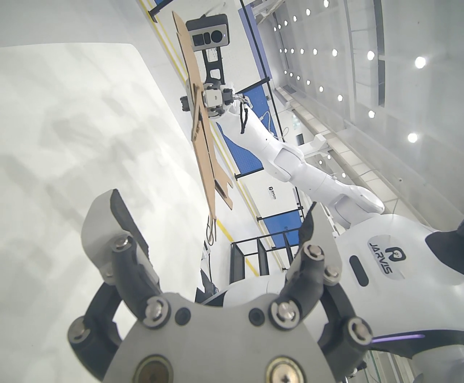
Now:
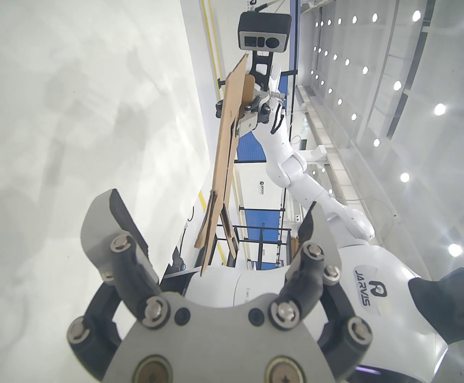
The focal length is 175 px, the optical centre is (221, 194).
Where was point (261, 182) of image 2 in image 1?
[270, 187]
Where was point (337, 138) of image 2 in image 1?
[331, 122]
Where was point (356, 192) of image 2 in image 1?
[369, 167]
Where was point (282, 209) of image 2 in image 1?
[300, 208]
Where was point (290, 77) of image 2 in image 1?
[264, 84]
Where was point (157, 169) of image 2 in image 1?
[163, 204]
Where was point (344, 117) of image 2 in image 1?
[331, 101]
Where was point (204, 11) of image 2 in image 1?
[171, 56]
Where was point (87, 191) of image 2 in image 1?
hidden
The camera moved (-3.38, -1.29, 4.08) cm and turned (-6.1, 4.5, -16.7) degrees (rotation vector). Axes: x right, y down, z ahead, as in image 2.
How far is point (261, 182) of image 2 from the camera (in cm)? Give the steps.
In image 1: (270, 187)
Lens distortion: small
Without the rotation = (270, 187) rotated by (6.1, -4.5, 16.7) degrees = (258, 181)
Disparity in x = 258 - 261 = -3 px, too small to triangulate
Estimated depth ≈ 377.4 cm
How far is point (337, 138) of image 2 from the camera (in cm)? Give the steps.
In image 1: (331, 122)
Lens distortion: small
Without the rotation = (331, 122) rotated by (6.1, -4.5, 16.7) degrees = (335, 137)
Disparity in x = 335 - 337 = -2 px, too small to triangulate
Estimated depth ≈ 558.2 cm
